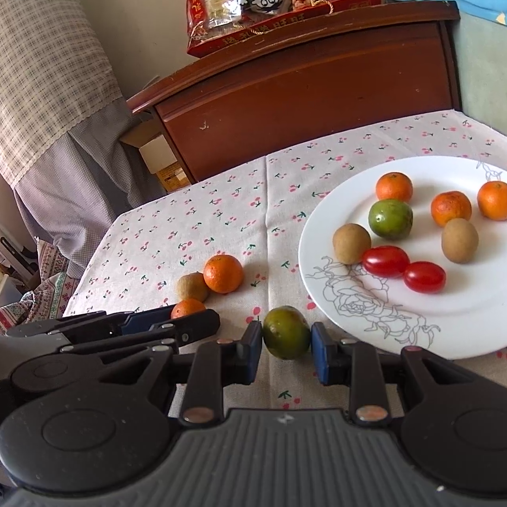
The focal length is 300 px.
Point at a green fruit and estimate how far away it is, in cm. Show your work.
Location: (286, 332)
Endpoints: (282, 306), (291, 359)
Span in pixels = √((291 − 282)² + (359 − 306)²) = 54 px
Real span ≈ 2.7 cm
Distance = focal length × real span / span in pixels = 300 × 2.7 / 54 = 15.0 cm
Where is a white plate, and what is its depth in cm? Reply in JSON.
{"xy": [505, 305], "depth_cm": 13.2}
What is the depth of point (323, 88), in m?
0.35
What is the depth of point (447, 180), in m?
0.23
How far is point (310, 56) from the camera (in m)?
0.32
